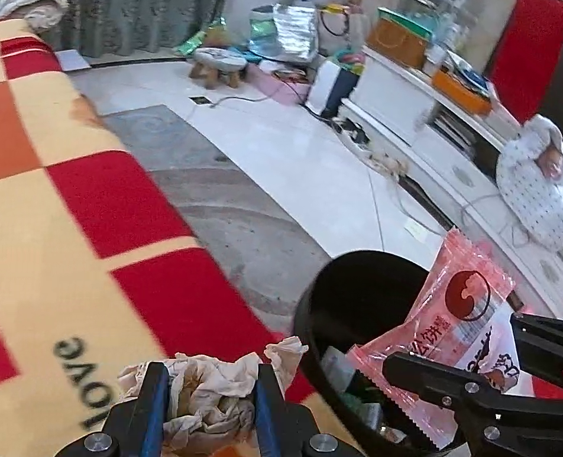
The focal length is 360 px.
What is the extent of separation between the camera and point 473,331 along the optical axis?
0.566ft

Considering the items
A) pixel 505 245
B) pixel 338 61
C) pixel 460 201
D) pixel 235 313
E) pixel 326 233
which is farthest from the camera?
pixel 338 61

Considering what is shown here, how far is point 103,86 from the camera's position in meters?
1.463

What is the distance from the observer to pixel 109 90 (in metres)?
1.437

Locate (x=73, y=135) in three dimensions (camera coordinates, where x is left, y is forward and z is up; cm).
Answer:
(19.7, 30.8, 9.9)

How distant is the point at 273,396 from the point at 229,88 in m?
1.856

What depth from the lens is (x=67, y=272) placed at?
201 mm

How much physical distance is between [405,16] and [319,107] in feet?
2.301

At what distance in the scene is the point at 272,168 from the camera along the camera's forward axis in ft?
4.304

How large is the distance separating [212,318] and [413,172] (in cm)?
153.8

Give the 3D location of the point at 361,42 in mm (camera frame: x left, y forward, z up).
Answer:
(-466, 1756, 1004)

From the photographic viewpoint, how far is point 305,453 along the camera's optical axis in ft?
0.223

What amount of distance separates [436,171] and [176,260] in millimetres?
1503

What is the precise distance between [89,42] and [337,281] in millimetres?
2015

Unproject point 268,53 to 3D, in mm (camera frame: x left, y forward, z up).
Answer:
(29, 1852, 967)

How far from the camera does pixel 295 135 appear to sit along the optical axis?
158.8 centimetres

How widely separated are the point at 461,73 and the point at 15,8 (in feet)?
5.511

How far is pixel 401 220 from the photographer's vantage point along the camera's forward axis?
1.373 metres

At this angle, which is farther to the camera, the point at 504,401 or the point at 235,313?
the point at 235,313

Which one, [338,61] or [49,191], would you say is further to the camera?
[338,61]

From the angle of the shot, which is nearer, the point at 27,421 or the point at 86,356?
the point at 27,421

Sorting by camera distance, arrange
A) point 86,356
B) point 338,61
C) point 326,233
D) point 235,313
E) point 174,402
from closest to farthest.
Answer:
point 174,402 < point 86,356 < point 235,313 < point 326,233 < point 338,61

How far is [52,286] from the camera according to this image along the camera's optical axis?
190 mm
